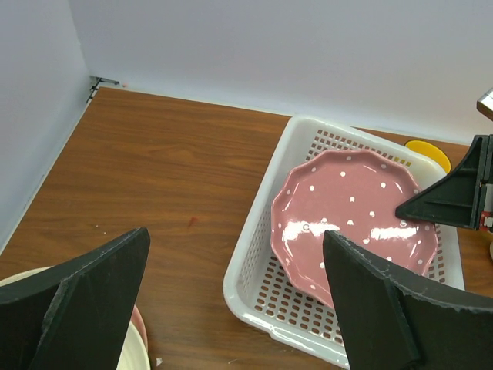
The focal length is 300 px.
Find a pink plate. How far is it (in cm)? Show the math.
Pixel: (348, 192)
Opposite edges: (272, 250), (402, 202)
Size in pixels = sqrt((402 - 272)^2 + (250 - 202)^2) = 139 px
Real size ≈ 17.1 cm
Distance = focal length * real size / size in pixels = 300 * 17.1 / 139 = 36.9 cm
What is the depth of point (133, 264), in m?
0.128
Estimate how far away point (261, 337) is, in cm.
37.6
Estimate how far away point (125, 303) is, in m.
0.120
